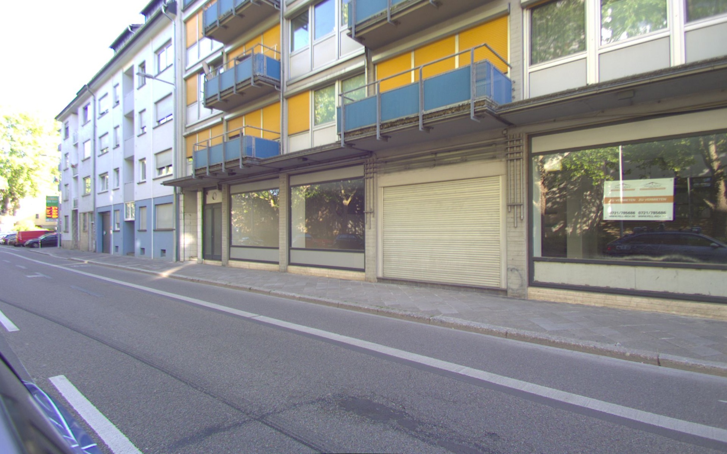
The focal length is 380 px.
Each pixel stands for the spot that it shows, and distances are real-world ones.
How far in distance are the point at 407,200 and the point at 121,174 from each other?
74.4 ft

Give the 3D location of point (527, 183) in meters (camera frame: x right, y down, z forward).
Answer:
(3.50, -0.85, 7.79)

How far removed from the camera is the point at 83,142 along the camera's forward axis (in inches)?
1236

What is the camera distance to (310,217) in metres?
19.1

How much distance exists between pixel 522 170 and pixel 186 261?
16.2 m

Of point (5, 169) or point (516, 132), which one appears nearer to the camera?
point (516, 132)

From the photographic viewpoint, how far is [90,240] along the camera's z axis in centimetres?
3046

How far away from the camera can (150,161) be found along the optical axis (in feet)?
70.1

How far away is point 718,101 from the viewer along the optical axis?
5984 millimetres

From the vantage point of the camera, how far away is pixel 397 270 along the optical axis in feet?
33.0

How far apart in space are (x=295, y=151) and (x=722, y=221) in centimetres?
1795

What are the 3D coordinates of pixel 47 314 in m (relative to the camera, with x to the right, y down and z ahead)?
(-5.92, 1.65, 7.19)

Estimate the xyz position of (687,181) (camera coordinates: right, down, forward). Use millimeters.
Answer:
(10724, -1392, 12275)

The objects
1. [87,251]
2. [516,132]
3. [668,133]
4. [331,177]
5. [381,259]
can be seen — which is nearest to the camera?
[668,133]

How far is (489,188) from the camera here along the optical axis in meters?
8.39

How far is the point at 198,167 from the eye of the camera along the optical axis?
14.5 meters

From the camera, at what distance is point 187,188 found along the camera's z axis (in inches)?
716

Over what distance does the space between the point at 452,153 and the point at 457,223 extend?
5.43 feet

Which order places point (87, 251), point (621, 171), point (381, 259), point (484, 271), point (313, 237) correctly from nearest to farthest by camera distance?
point (484, 271) → point (381, 259) → point (621, 171) → point (313, 237) → point (87, 251)

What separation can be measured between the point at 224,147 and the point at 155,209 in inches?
409

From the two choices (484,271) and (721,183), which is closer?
(484,271)

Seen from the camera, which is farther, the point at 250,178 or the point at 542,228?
the point at 250,178

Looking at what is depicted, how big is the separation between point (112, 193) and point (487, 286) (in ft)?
87.8
